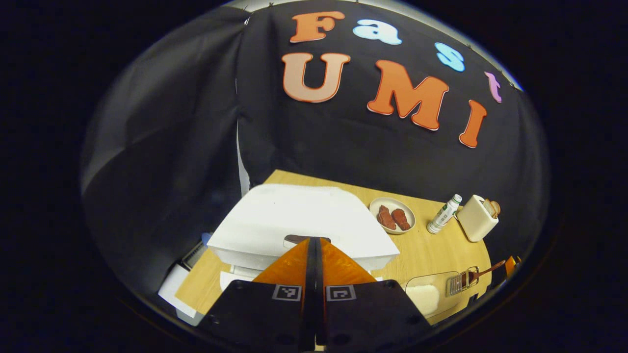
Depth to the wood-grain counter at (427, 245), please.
426 millimeters.
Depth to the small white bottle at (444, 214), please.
426 millimeters.
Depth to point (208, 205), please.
770 millimeters.
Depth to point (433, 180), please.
600 millimeters.
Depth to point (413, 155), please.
583 millimeters.
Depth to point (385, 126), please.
567 millimeters.
